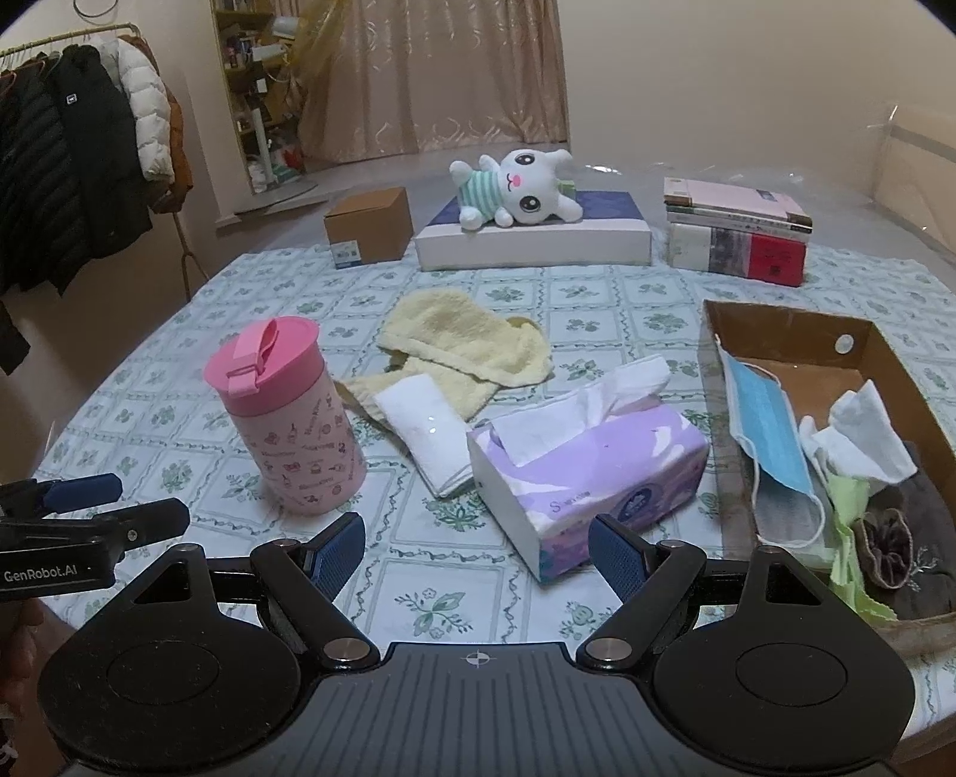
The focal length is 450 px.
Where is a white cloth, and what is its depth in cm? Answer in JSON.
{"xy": [416, 408], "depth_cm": 35.9}
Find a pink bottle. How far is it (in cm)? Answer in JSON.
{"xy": [270, 376], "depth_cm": 25.4}
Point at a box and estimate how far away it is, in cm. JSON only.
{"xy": [612, 233], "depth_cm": 57.2}
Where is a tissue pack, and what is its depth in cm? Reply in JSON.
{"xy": [635, 465], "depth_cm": 24.7}
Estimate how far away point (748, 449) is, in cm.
22.7
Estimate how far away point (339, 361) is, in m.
0.492
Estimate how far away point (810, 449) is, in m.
0.263
